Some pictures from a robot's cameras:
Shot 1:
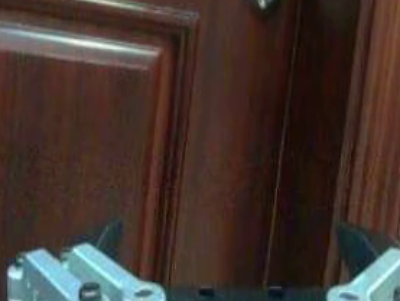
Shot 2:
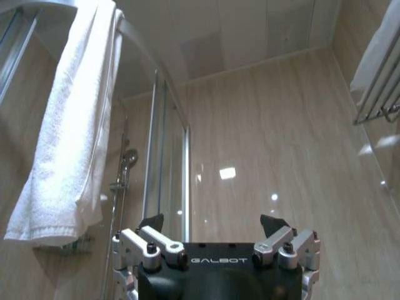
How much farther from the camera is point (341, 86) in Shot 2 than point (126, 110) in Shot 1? 35.6 in.
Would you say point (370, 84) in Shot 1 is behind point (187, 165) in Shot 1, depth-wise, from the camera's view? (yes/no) No.
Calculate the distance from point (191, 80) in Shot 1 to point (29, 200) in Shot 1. About 7.0 in.
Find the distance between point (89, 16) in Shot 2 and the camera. About 30.3 in.
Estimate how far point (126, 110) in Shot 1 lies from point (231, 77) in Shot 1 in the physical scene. About 4.5 in.
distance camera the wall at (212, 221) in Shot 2 About 48.4 in.
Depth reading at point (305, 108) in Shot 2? About 53.8 in.
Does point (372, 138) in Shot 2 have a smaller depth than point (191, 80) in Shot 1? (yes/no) No.
